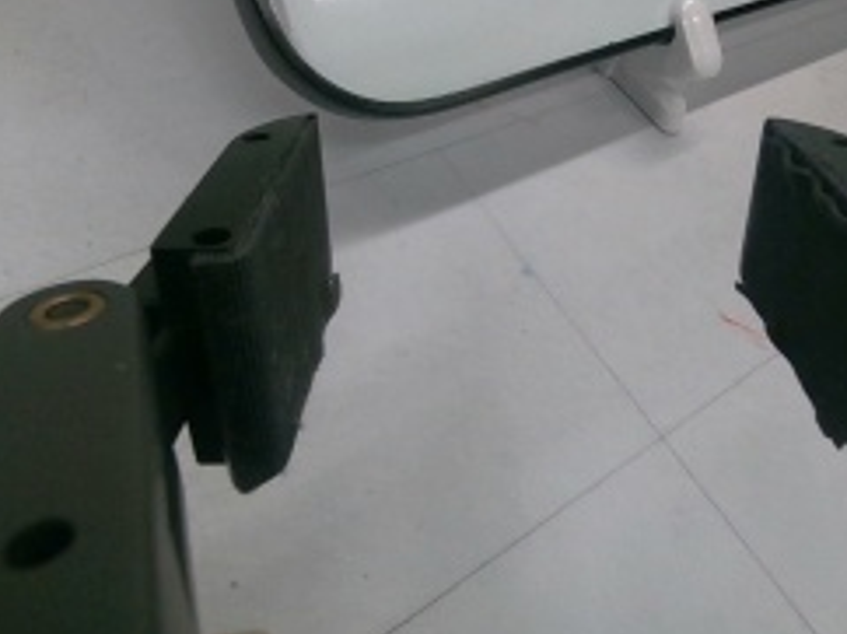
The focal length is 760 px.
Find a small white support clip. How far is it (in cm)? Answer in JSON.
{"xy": [656, 75], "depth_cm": 22.2}
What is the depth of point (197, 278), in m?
0.076
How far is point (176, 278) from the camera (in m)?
0.079
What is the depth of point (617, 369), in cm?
17.6
